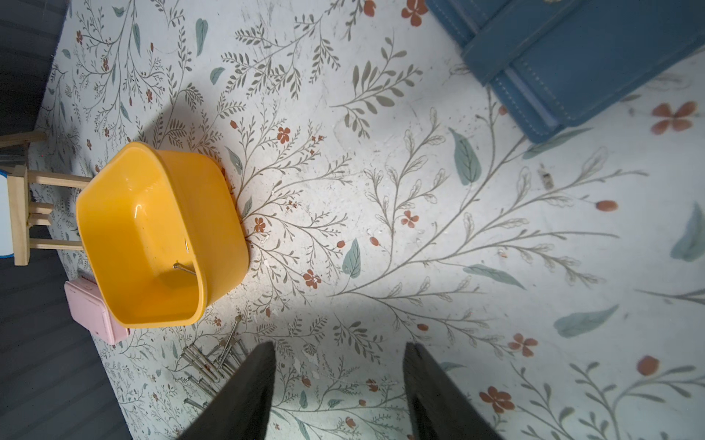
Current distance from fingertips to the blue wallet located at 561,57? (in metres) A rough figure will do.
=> Close to 0.16 metres.
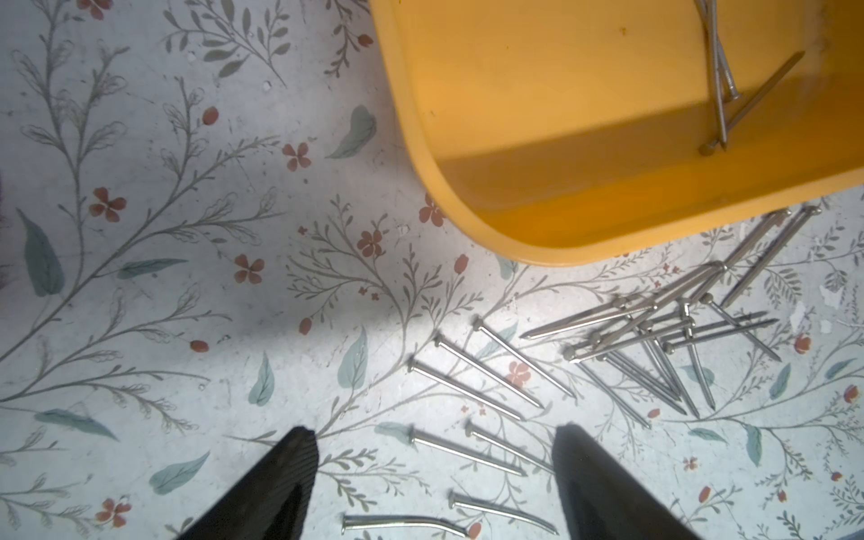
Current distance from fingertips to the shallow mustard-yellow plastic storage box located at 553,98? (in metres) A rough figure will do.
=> Close to 0.15 metres.
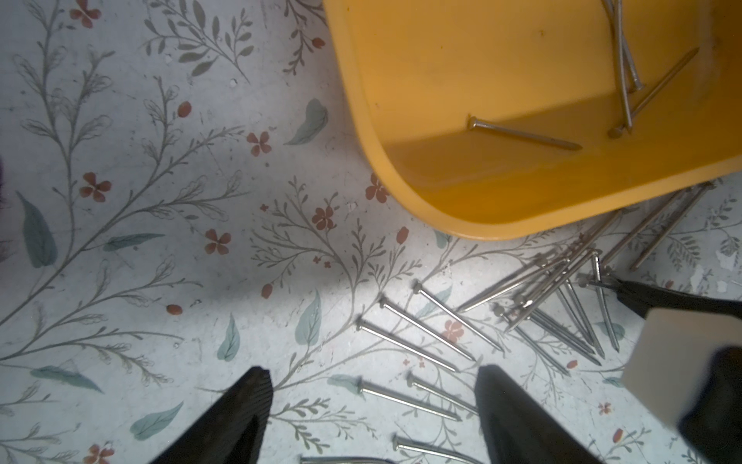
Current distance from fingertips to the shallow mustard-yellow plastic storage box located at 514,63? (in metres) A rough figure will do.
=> Close to 0.17 metres.
